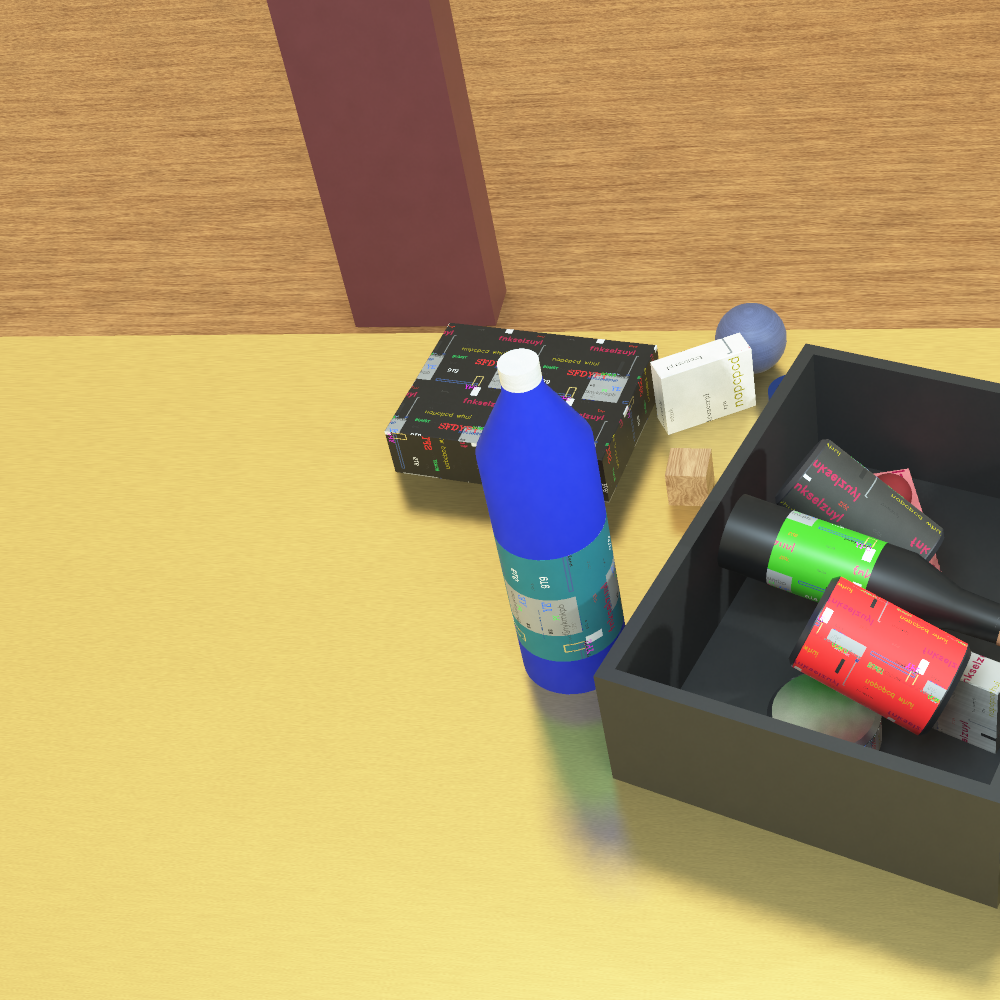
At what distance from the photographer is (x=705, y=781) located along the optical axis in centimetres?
132.6

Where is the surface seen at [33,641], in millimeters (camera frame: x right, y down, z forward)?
(-414, 126, 1601)

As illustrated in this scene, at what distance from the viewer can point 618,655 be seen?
1.317m

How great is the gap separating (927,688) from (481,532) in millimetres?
488

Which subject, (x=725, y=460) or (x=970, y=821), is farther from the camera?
(x=725, y=460)

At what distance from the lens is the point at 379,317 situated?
10.739 ft

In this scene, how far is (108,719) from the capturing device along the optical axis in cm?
151.8

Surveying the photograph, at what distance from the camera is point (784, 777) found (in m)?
1.272

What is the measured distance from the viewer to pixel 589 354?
1.683 metres

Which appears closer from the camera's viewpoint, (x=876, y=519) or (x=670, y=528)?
(x=876, y=519)

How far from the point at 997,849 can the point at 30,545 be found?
93.6 centimetres

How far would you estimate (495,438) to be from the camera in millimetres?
1302

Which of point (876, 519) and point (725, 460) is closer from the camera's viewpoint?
point (876, 519)

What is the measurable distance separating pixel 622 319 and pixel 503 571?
6.061ft

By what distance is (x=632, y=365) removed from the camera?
166.1 centimetres

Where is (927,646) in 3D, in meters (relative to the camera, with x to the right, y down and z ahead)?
(0.298, 0.102, 1.257)

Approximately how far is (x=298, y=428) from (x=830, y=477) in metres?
0.581
